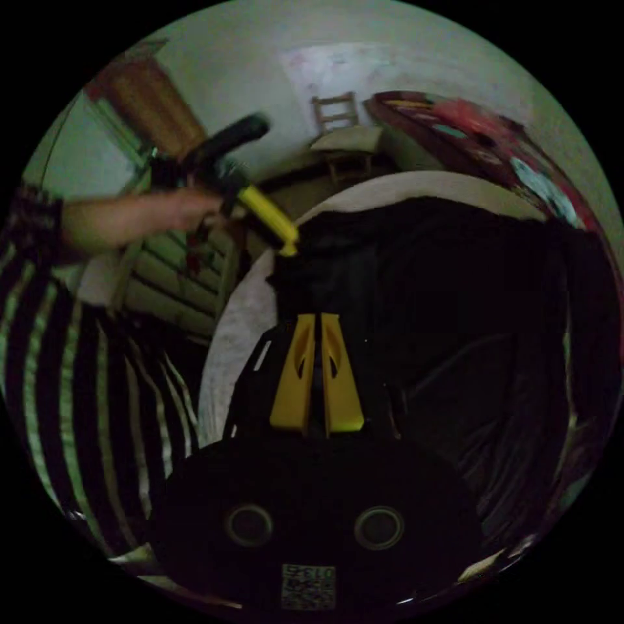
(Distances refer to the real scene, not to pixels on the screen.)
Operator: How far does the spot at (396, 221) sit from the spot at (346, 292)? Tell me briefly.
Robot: It's about 214 mm.
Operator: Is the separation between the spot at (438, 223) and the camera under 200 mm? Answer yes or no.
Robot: no
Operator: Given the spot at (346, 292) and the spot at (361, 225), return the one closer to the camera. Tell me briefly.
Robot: The spot at (346, 292).
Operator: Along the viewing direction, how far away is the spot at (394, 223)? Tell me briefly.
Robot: Its depth is about 348 mm.
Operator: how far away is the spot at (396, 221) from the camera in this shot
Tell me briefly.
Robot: Roughly 350 mm from the viewpoint.
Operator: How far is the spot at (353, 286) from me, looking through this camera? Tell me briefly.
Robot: 316 mm from the camera.
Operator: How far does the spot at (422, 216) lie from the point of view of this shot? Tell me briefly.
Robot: About 331 mm from the camera.
